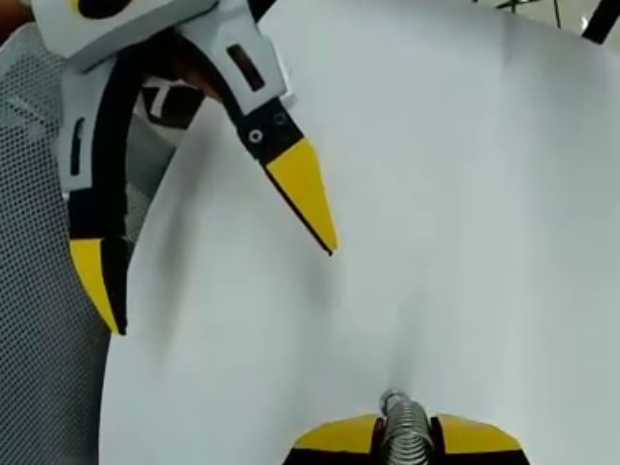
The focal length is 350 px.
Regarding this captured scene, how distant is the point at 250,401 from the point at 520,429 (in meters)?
0.16

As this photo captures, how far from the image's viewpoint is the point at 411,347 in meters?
0.18

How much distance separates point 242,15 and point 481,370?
0.22 metres

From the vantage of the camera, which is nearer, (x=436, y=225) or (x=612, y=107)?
(x=436, y=225)

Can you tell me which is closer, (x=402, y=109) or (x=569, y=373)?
(x=569, y=373)

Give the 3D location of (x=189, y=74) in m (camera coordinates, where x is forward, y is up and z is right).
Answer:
(0.160, 0.080, -0.065)

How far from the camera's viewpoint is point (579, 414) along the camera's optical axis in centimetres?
14.3

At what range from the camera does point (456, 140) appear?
235 mm

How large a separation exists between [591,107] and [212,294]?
1.179 ft

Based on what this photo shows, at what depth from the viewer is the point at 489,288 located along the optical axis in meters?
0.19

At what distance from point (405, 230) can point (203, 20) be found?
0.17m

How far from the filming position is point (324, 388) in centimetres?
18.0

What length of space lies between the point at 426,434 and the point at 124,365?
206mm

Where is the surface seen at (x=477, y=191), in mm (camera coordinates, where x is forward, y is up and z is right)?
(215, 30, 111)

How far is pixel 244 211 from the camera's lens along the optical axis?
0.771 feet

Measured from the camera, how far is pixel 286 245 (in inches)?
8.64

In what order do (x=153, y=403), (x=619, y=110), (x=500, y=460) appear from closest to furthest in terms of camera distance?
(x=500, y=460)
(x=153, y=403)
(x=619, y=110)

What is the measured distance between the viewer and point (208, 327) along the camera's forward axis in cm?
20.6

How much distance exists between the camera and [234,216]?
0.23 metres

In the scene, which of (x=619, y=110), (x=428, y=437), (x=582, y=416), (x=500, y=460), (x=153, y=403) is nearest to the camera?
(x=500, y=460)

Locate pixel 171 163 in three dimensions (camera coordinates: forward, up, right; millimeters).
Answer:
(266, 57, -114)

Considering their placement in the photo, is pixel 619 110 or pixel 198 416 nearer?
pixel 198 416

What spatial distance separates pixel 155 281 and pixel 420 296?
0.18 metres
